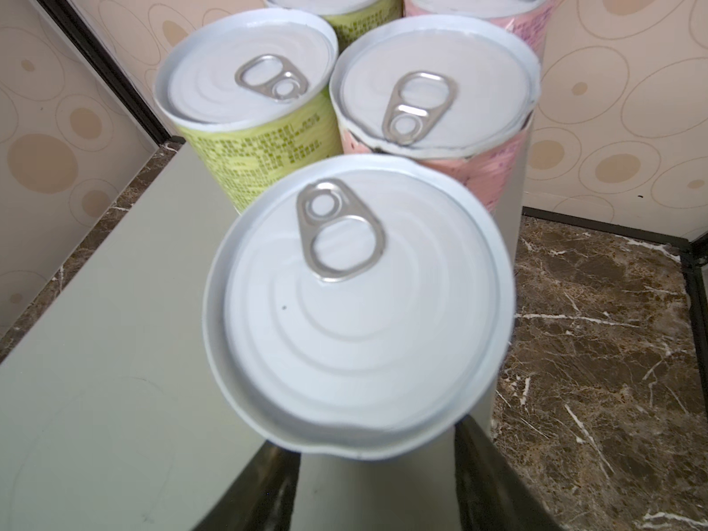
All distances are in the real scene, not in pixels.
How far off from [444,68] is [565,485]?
48.2cm

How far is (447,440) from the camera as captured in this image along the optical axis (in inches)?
4.21

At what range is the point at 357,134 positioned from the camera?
0.324ft

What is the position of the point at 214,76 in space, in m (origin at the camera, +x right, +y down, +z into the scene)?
(-0.056, -0.072, 0.126)

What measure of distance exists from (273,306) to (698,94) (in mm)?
565

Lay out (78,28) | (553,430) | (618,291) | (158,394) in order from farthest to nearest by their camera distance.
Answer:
(78,28), (618,291), (553,430), (158,394)

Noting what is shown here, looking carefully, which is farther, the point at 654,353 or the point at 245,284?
the point at 654,353

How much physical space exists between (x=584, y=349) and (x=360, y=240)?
0.509 m

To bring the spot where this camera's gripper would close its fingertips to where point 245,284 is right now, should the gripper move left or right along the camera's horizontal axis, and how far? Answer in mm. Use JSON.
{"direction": "left", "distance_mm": 35}

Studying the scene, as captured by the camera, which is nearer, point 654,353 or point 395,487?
point 395,487

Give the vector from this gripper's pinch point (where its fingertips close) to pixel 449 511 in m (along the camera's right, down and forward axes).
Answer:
(0.026, 0.028, 0.004)

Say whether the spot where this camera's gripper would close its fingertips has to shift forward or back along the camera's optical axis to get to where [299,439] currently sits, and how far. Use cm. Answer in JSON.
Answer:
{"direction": "back", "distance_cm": 3.4}

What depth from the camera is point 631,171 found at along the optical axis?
44.7 centimetres

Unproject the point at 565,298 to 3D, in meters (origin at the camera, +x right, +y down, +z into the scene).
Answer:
(0.351, 0.050, 0.465)

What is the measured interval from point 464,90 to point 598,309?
51.5cm

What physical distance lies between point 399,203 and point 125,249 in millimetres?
160

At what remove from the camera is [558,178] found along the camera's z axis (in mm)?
506

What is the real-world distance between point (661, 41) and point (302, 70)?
0.459 meters

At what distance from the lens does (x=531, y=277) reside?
1.603 feet

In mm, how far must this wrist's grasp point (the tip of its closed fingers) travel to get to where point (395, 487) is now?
26

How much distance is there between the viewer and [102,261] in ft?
0.549

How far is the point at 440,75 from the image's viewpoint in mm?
105

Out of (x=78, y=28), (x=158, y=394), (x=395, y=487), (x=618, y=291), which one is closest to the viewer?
(x=395, y=487)

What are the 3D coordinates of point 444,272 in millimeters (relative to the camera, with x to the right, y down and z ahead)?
(23, 2, 72)

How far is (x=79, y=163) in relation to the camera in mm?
682

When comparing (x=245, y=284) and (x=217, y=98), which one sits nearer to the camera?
(x=245, y=284)

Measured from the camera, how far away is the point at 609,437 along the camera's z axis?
376 millimetres
